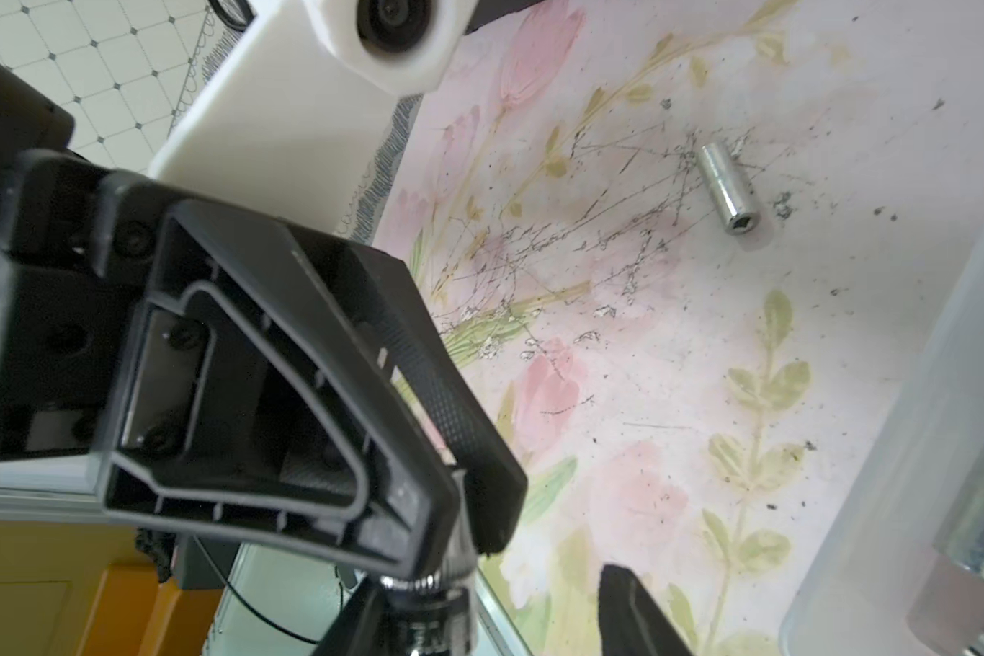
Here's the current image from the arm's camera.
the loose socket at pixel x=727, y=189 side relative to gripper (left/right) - right
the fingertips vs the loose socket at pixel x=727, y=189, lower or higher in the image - lower
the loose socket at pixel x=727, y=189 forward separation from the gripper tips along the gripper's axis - 18 centimetres
